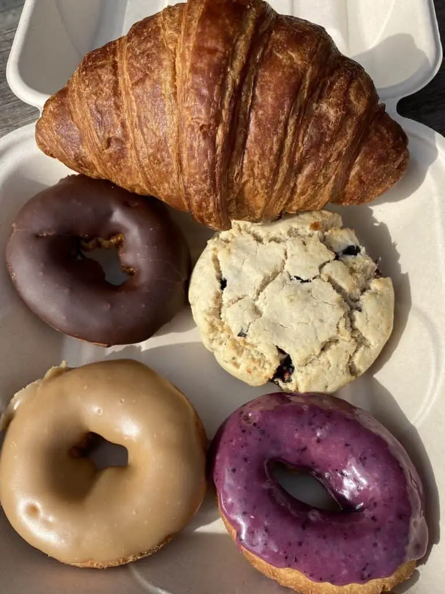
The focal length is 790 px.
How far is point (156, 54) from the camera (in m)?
0.303
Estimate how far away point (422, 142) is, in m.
0.341
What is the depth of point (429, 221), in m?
0.333
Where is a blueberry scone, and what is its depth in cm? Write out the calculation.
Position in the image: (292, 303)
Endpoints: (192, 278), (391, 326)
Apparent size = sqrt((391 - 192)^2 + (326 - 278)^2) = 205 px
Actual size ≈ 8.8 cm
Distance from the camera = focal length * actual size / apparent size = 790 * 8.8 / 205 = 33.9 cm
